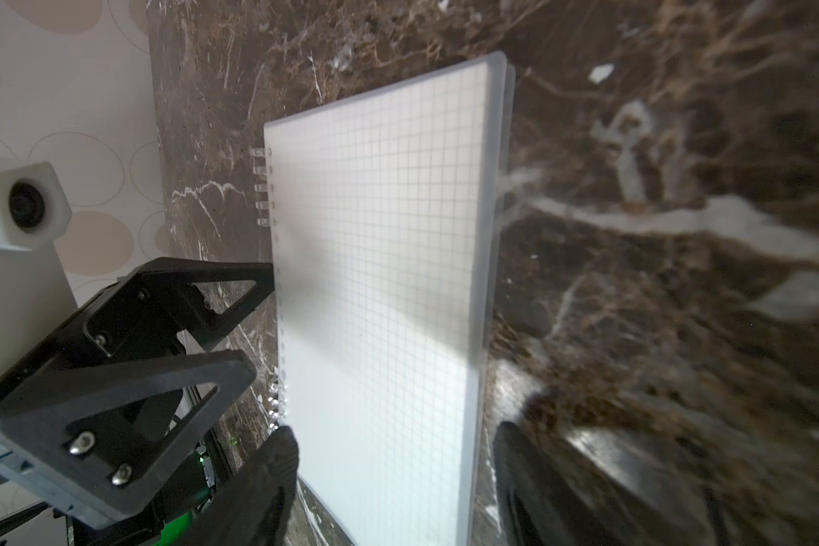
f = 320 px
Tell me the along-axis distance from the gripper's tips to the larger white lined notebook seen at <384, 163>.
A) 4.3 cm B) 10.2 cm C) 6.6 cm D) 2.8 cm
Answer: C
